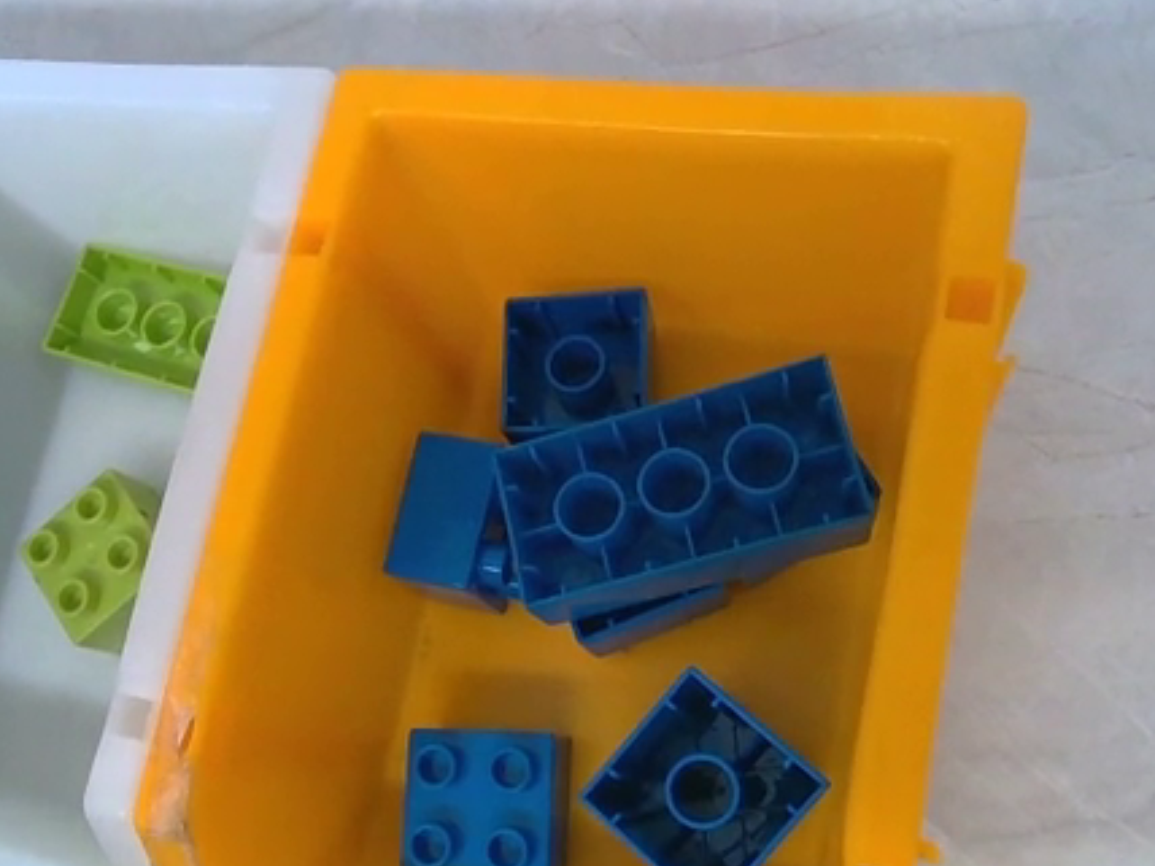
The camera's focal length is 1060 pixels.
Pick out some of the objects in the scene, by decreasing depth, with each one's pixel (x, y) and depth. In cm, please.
1. green toy brick: [136, 316]; 27.5 cm
2. green toy brick: [87, 559]; 25.8 cm
3. blue toy brick: [570, 360]; 23.2 cm
4. blue toy brick: [446, 540]; 21.8 cm
5. blue toy brick: [616, 629]; 21.5 cm
6. blue toy brick: [748, 478]; 19.5 cm

